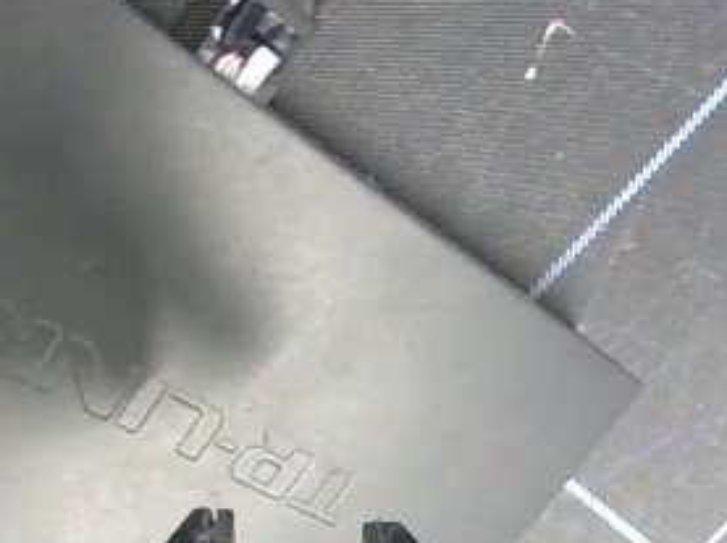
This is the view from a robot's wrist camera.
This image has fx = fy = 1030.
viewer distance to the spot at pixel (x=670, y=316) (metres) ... 0.23
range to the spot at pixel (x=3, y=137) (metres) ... 0.14
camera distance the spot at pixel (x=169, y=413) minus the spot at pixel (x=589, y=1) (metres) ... -0.03
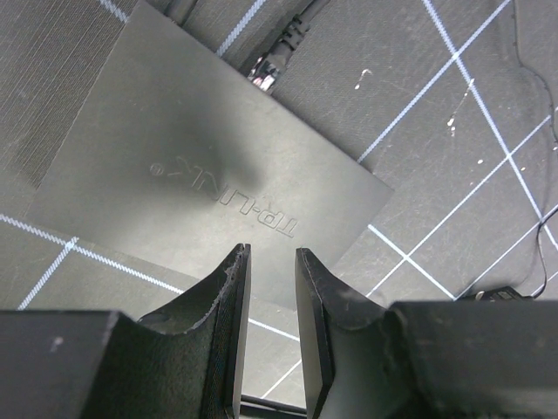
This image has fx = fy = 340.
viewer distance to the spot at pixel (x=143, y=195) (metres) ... 0.15
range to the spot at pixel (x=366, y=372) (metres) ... 0.05
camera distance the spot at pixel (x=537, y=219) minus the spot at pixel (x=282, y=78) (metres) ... 0.14
